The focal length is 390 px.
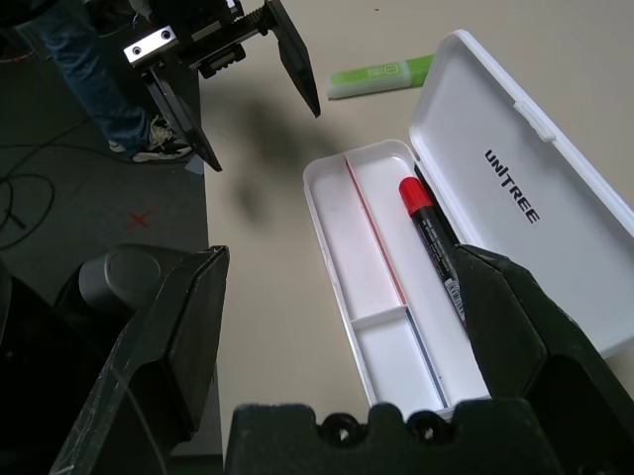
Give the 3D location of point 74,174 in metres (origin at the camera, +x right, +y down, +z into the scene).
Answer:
(-0.896, -0.241, 1.470)

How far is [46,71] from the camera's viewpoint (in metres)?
1.940

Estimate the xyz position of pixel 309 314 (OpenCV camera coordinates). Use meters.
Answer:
(-0.001, 0.050, 0.255)

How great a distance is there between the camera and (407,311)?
23.7 centimetres

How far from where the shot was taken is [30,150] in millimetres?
1593

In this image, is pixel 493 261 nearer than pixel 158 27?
Yes

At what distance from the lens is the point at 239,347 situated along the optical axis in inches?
9.81

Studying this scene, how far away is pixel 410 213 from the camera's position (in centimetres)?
27.2

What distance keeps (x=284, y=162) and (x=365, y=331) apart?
0.161 meters

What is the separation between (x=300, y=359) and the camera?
23.9 cm

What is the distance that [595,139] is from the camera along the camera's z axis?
0.287 meters

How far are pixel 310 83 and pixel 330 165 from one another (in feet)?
0.262

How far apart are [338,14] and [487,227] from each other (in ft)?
1.084

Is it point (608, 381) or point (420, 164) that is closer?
point (608, 381)

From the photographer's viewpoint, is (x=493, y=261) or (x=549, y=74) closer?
(x=493, y=261)

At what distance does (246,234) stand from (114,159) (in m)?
1.405

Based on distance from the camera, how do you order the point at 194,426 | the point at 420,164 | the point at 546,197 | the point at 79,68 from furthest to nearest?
the point at 79,68, the point at 420,164, the point at 546,197, the point at 194,426

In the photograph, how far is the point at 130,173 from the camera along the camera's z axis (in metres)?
1.423

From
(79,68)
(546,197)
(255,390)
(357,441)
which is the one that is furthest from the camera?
(79,68)

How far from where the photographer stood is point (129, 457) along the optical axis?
6.8 cm

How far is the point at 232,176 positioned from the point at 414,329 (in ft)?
0.635

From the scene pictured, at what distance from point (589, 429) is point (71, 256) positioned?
4.710 feet

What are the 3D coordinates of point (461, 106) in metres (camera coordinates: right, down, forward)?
(0.097, -0.085, 0.249)
